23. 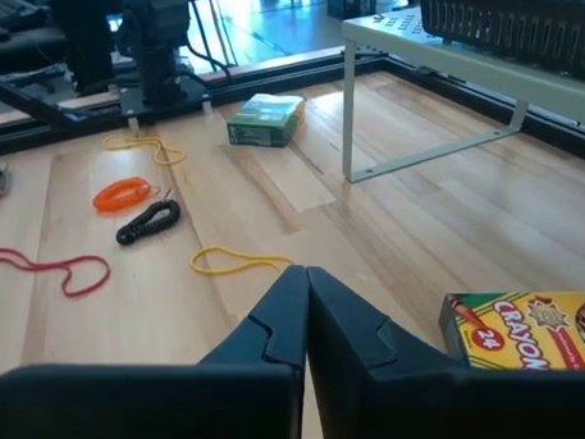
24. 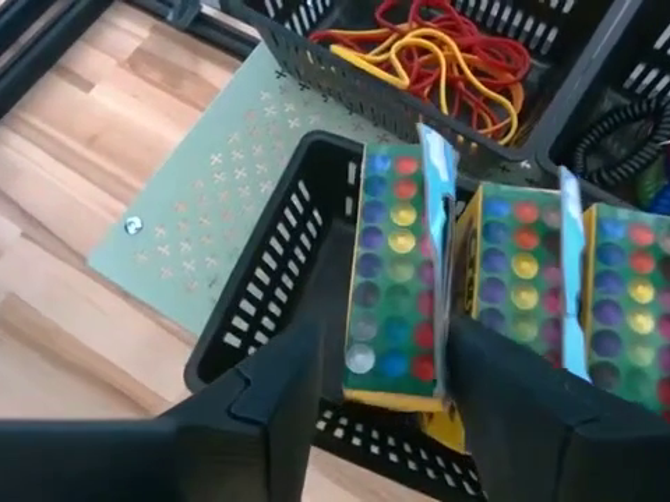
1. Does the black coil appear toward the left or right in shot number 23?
Left.
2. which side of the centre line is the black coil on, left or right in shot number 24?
Right.
